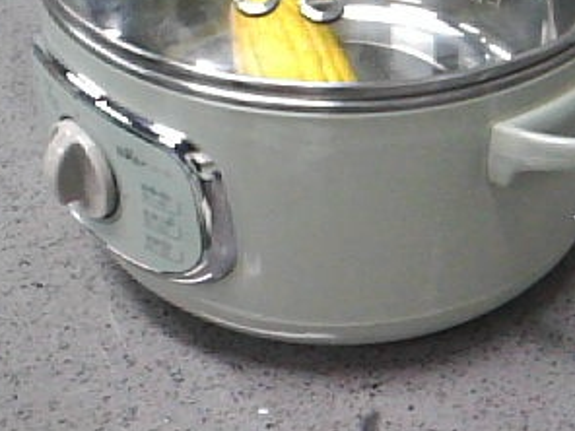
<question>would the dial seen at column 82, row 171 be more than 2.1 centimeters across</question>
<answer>yes</answer>
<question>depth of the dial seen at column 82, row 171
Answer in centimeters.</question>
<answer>35.2</answer>
